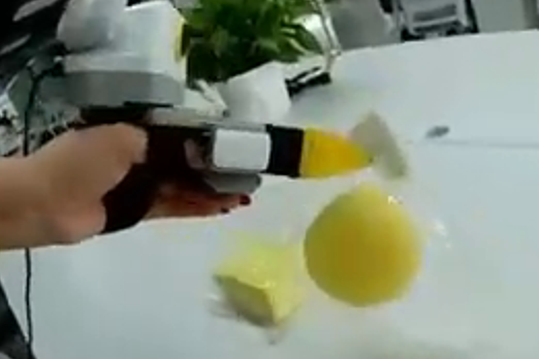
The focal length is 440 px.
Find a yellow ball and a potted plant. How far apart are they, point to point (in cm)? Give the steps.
Yellow ball: at (362, 246), depth ≈ 26.6 cm
Potted plant: at (242, 29), depth ≈ 84.5 cm
Offset in the image plane ≈ 39.8 cm
Depth offset = 84.5 - 26.6 = 57.9 cm
Total distance = √(offset in the image plane² + depth offset²) = √(39.8² + 57.9²) = 70.3 cm
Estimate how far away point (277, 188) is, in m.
0.661
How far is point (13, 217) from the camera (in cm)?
22.1
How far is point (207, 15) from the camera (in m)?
0.833
